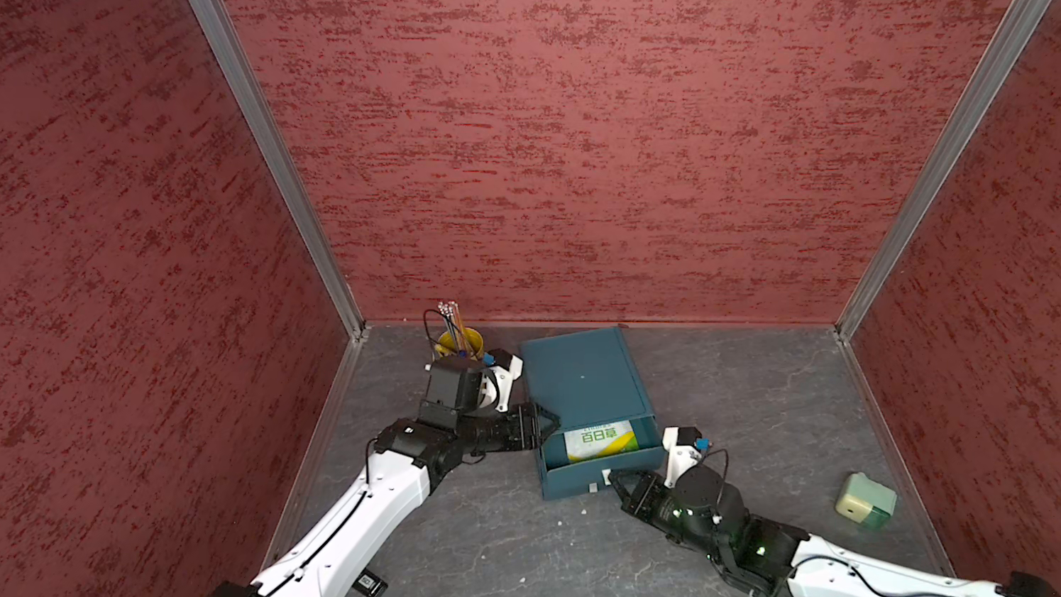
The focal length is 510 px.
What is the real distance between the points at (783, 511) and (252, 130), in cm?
114.9
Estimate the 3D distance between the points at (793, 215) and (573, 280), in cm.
47.6
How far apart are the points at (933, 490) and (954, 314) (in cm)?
33.5
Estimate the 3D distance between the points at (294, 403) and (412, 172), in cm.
51.1
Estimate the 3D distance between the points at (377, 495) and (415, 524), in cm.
44.1
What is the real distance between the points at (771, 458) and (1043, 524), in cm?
40.3
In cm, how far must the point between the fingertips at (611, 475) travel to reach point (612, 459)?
3.2
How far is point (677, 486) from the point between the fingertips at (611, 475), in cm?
18.8
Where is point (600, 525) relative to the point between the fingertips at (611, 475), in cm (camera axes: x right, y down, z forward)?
-1.1, 11.8, 14.6
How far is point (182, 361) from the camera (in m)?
0.723
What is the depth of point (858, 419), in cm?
107.4
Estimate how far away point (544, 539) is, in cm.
90.4
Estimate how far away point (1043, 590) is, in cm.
44.2
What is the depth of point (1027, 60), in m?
0.779
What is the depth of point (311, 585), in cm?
42.9
